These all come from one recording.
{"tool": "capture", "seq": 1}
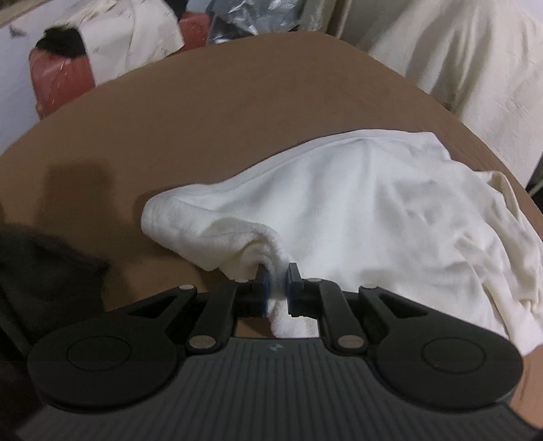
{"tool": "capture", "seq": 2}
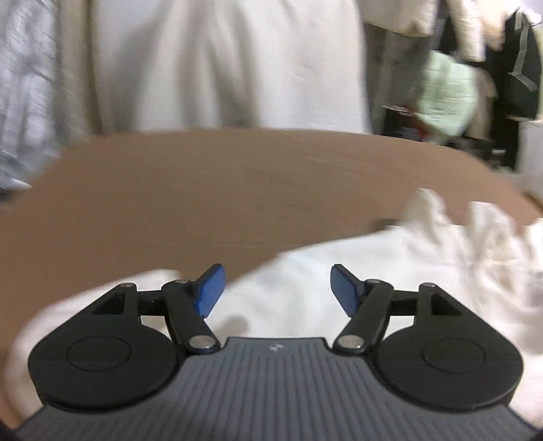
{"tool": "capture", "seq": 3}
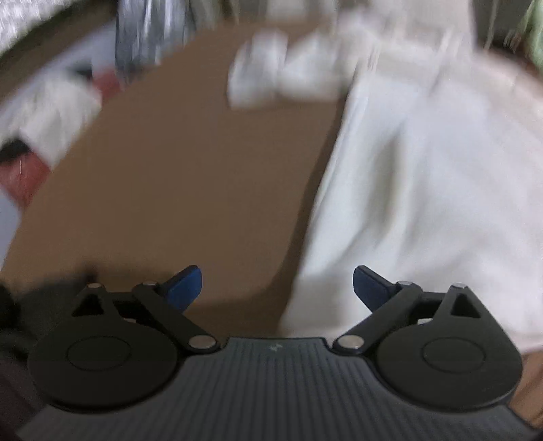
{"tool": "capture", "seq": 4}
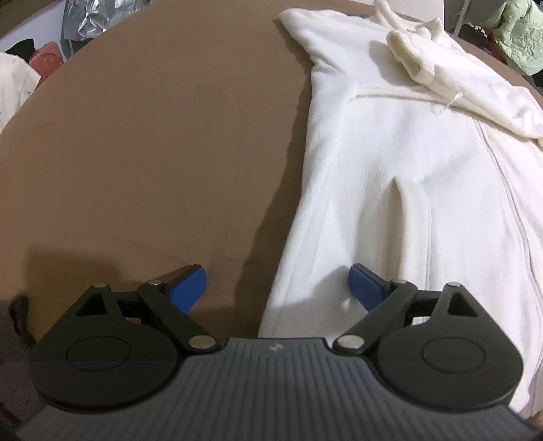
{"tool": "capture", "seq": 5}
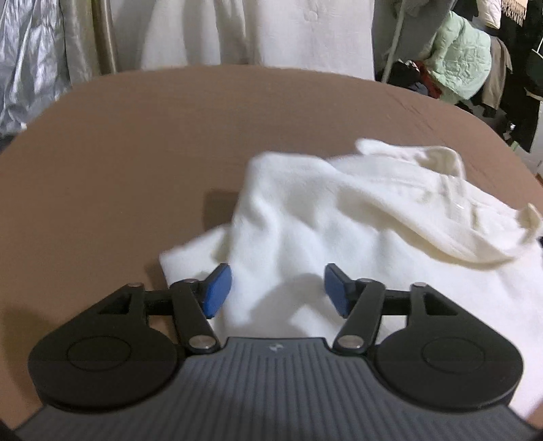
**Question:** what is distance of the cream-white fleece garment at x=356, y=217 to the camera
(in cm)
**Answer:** 18.6 cm

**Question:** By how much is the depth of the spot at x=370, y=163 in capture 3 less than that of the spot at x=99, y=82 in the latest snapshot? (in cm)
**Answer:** 24.1 cm

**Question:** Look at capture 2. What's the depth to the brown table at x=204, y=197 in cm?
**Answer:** 38.9 cm

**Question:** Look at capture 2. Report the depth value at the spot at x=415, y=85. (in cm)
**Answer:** 90.1 cm

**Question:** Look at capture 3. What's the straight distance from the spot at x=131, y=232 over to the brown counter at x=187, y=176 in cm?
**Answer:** 9.1 cm

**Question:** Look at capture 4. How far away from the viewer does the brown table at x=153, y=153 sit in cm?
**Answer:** 17.0 cm

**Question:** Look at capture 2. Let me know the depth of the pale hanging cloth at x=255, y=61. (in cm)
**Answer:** 68.5 cm

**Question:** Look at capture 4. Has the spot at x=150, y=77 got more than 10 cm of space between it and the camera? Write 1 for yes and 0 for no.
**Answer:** 1

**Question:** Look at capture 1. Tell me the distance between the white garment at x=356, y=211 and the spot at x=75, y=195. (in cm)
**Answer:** 32.2 cm

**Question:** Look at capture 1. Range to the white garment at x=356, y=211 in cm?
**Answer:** 25.4 cm

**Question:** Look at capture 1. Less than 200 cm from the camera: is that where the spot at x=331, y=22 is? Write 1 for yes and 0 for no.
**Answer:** 1

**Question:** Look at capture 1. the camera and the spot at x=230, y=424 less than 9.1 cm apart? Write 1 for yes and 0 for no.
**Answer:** 1

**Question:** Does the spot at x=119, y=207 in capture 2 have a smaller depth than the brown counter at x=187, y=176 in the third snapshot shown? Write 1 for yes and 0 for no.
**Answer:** 0

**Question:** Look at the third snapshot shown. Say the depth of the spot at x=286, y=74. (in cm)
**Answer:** 35.2 cm

